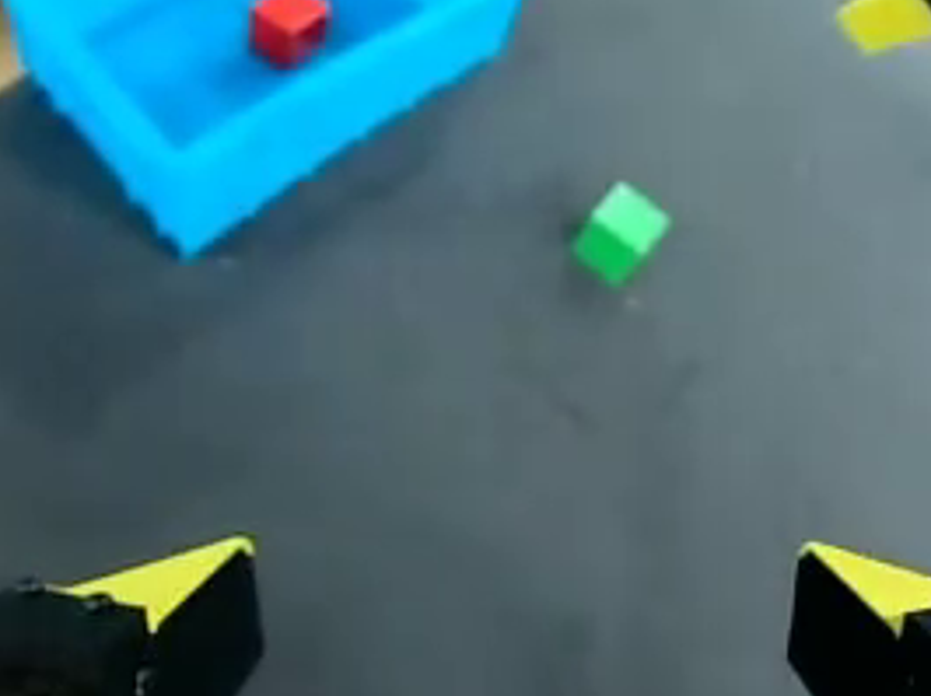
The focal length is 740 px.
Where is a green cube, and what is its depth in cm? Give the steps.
Position in the image: (621, 232)
Edge pixels: (592, 271), (647, 198)
Size in pixels = sqrt((647 - 592)**2 + (271 - 198)**2) = 91 px
True size ~ 4.4 cm
Distance = focal length * true size / size in pixels = 740 * 4.4 / 91 = 35.8 cm
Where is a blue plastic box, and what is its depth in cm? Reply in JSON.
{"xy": [131, 1], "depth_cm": 33.9}
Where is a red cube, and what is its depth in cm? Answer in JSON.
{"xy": [288, 19], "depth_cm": 34.1}
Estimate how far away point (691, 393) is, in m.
0.342
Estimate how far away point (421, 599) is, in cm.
25.5
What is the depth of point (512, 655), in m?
0.254
